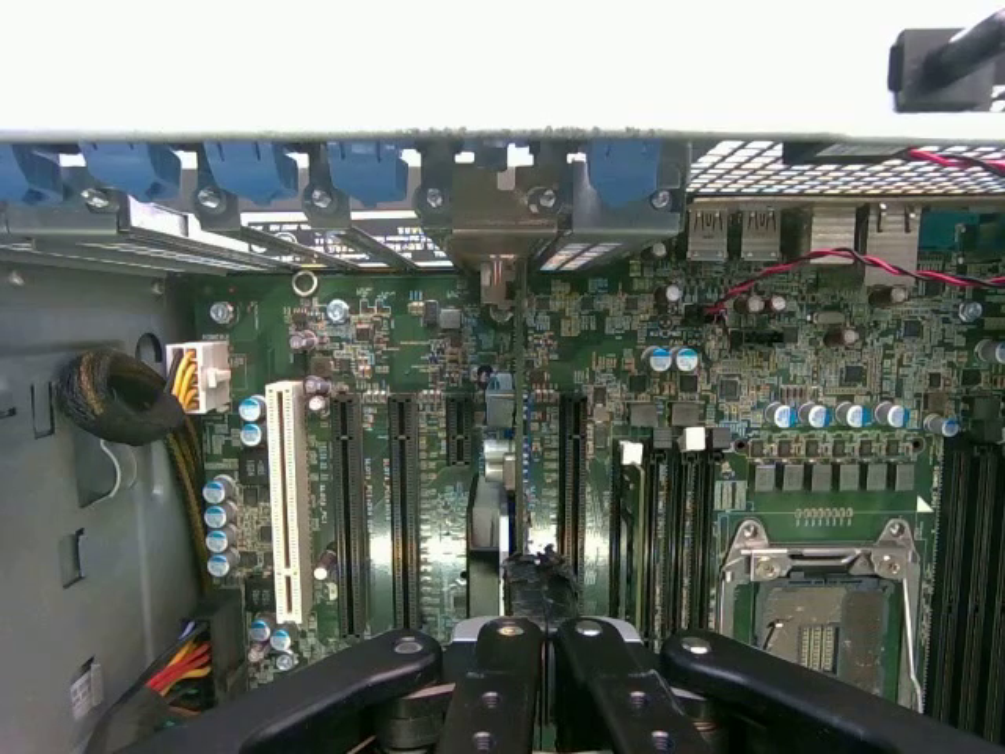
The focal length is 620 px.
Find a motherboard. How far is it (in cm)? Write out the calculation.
Position in the image: (724, 459)
Opposite edges: (204, 454), (943, 481)
Size in the image = √((943 − 204)² + (481 − 454)²) = 739 px
Physical size ≈ 27.5 cm
Distance from the camera = focal length × physical size ÷ size in the image = 620 × 27.5 ÷ 739 = 23.1 cm
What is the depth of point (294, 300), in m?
0.220
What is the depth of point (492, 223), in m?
0.113
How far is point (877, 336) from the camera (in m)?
0.224
